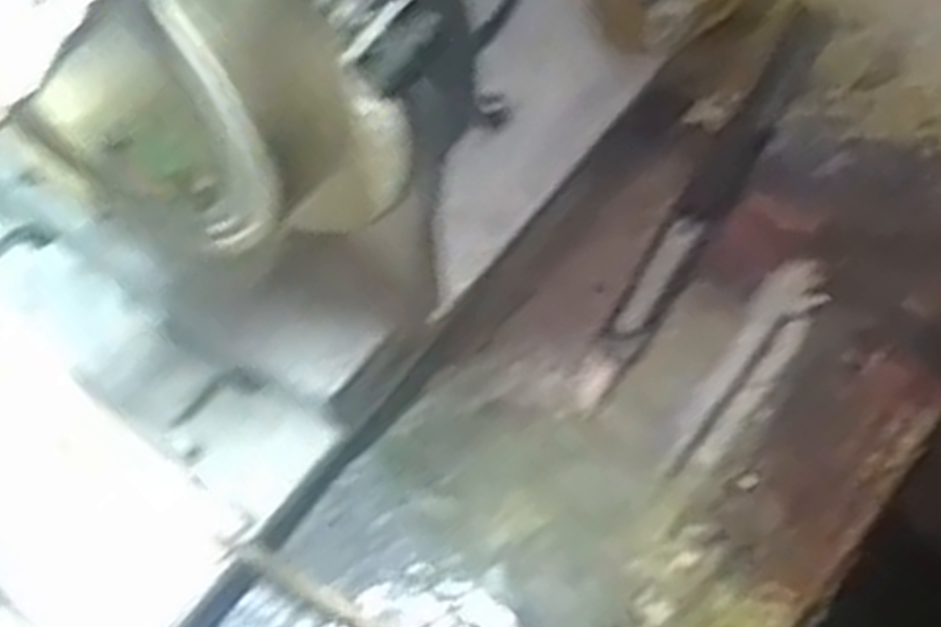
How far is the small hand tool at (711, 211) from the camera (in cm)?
41.2
